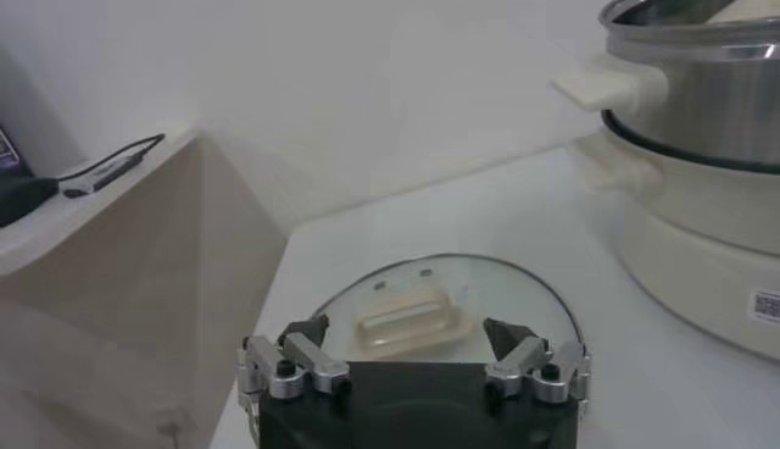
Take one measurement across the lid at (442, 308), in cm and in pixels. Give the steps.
Physical size ≈ 26.7 cm
Endpoints: (321, 308), (567, 308)
Apparent size = 567 - 321 = 246 px
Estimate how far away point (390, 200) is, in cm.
64.7
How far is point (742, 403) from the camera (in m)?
0.258
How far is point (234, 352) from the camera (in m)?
0.859
